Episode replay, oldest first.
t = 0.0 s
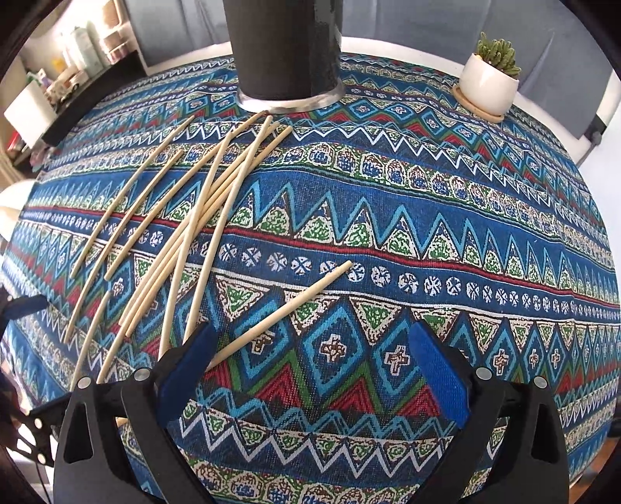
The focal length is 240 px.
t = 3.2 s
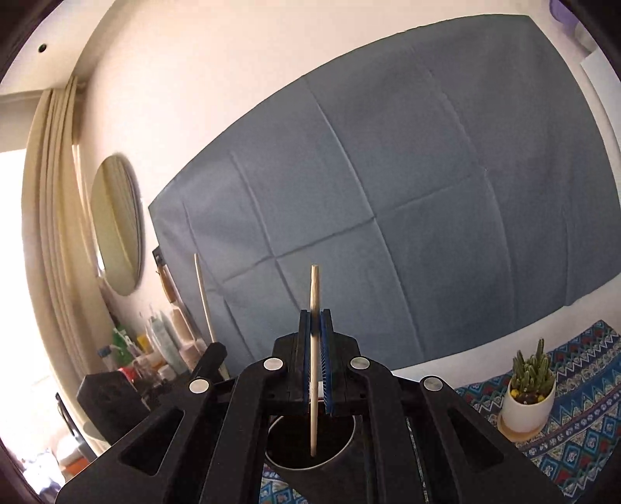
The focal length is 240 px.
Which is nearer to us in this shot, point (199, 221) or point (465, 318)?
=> Point (465, 318)
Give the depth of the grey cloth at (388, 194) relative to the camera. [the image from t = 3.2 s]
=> Approx. 36 centimetres
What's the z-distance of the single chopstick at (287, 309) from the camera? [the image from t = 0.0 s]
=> Approx. 12 centimetres
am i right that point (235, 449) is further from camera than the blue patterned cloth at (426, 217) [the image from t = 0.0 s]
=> Nope
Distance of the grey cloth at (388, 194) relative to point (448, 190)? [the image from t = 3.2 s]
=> Approx. 10 centimetres
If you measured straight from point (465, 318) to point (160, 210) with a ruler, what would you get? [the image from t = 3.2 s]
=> Approx. 78 centimetres
